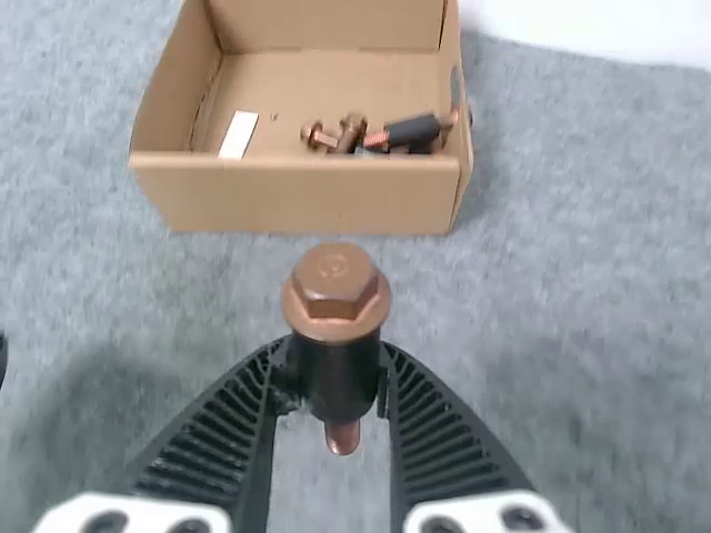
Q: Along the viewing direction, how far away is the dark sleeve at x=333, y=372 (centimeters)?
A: 11.4 centimeters
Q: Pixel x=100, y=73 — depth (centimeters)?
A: 41.3 centimeters
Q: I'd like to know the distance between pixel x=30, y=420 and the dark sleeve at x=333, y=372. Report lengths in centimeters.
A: 24.4 centimeters
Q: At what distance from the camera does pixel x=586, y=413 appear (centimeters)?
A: 26.8 centimeters
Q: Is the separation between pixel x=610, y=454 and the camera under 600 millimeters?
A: yes
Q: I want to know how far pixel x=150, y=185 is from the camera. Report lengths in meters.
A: 0.294 meters
